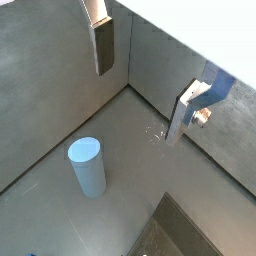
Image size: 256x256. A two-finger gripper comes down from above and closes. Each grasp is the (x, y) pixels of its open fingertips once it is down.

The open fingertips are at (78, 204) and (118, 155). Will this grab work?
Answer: No

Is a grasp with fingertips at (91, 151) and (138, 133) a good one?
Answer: No

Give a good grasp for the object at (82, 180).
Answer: [[61, 166], [115, 161]]

